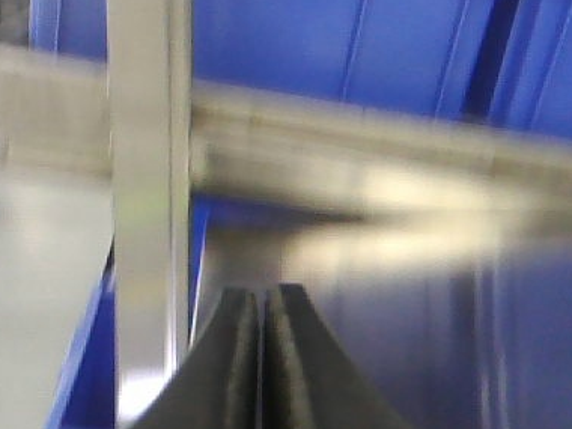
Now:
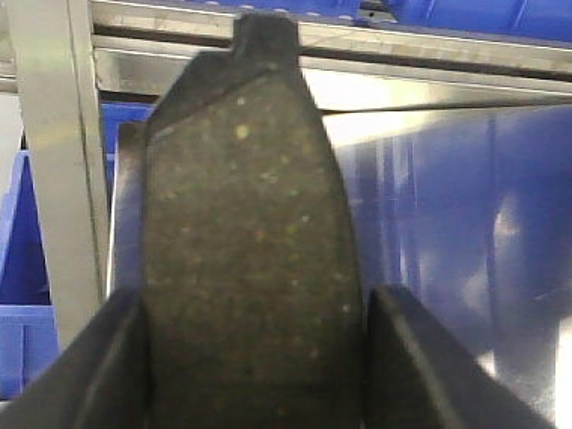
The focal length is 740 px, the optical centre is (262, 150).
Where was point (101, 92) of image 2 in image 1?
[193, 186]
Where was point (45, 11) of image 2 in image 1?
[148, 92]
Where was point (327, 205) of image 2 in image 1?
moved
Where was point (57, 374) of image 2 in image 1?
on the gripper
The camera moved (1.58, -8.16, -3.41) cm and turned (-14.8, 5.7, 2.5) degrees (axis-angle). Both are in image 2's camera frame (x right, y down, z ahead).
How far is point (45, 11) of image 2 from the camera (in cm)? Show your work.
Same point in image 1: (148, 92)
Lens distortion: small
With the camera's turn undone = (148, 92) rotated by (14.8, -5.7, -2.5) degrees = (55, -105)
Disparity in y = -105 - 11 = -116 px
Pixels from centre = -105 - 150 = -255 px
Depth = (focal length * move down - pixels from centre * move ahead) / disparity = (740 * (-8.16) - (-255) * (-3.41)) / (-116) = (-6038.4 - 869.55) / (-116) = -6907.95 / (-116) = 59.6 cm
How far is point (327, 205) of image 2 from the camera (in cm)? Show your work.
Same point in image 1: it moved, so can't triangulate
Depth ≈ 10.8 cm
